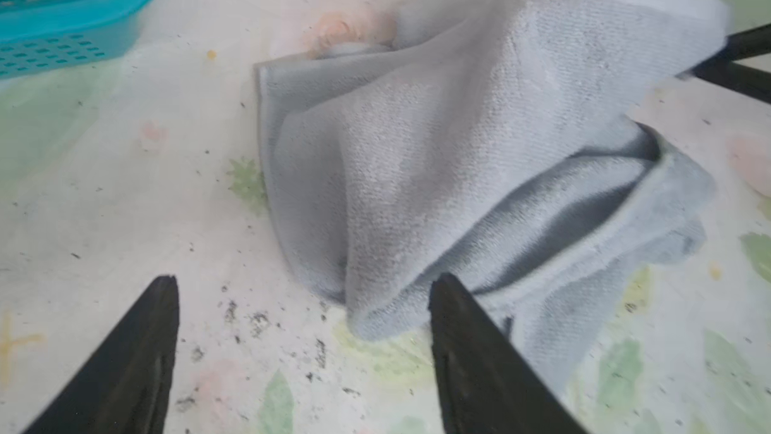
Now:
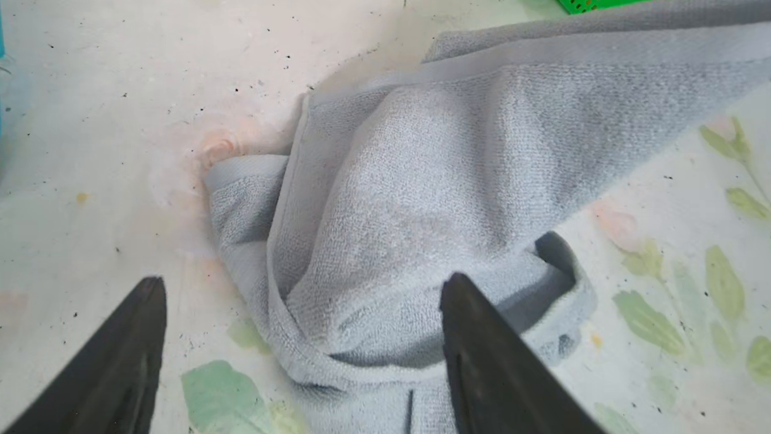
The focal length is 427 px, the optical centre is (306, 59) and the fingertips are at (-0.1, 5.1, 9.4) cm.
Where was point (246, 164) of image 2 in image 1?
[350, 50]
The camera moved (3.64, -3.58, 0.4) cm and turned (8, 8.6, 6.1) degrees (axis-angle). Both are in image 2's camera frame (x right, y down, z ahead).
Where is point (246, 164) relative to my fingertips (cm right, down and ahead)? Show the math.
Match in image 1: (350, 50)
Lens distortion: small, but non-square pixels can throw off triangulation
Depth: about 27.7 cm
Right of the camera: about -3.9 cm
Down from the camera: about 6.3 cm
Offset = (right, down, depth) - fingertips = (-3.9, 6.3, 27.7) - (-0.1, 5.1, 9.4) = (-3.8, 1.2, 18.3) cm
Between the fingers? no
